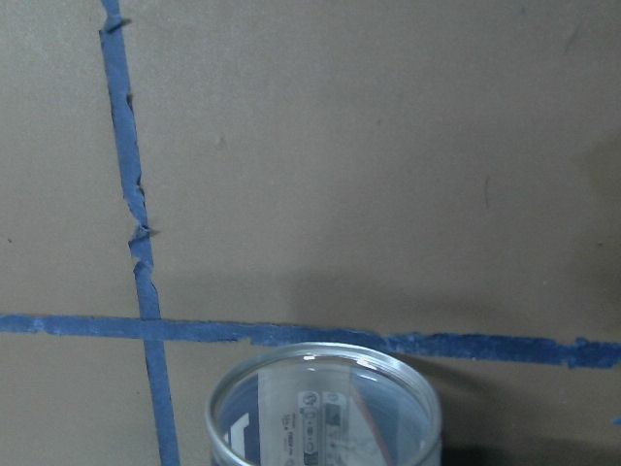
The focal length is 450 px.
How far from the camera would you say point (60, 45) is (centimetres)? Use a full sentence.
Relative to the camera, point (60, 45) sits at a depth of 18.3 centimetres.
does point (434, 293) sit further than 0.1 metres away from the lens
Yes
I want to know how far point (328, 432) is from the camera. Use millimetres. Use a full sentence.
The z-distance from the camera to point (328, 432) is 176 millimetres.
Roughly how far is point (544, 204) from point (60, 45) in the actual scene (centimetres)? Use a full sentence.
Measured point to point, point (544, 204) and point (60, 45) are 19.6 centimetres apart.
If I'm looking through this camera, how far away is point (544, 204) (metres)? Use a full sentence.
In camera coordinates, point (544, 204) has a depth of 0.154 metres.
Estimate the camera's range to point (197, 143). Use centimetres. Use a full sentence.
Point (197, 143) lies at roughly 17.9 centimetres from the camera.
